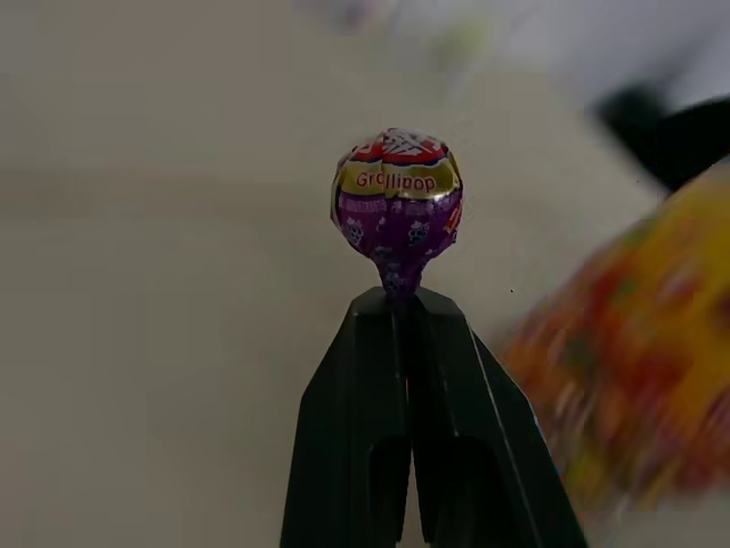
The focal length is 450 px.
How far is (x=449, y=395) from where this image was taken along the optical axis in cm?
6.3

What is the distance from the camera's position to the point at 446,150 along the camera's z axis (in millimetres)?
88

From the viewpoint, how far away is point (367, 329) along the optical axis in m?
0.077

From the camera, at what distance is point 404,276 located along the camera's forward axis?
0.278 ft

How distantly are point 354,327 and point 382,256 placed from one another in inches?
0.56

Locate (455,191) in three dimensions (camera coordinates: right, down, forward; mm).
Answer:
(17, -16, 83)

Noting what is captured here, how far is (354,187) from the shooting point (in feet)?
0.272

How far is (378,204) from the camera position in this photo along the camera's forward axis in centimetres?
8.0

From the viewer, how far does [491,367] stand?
6.9 centimetres

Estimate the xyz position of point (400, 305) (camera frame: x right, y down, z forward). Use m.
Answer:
(0.007, 0.006, 0.086)

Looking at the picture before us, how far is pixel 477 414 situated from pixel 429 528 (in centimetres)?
2.3

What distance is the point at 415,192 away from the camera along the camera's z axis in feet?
0.261

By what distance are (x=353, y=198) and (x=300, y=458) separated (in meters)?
0.045

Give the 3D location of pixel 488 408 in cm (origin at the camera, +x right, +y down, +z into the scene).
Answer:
(1.7, 1.9, 6.3)

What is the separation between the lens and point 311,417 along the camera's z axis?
2.48 inches
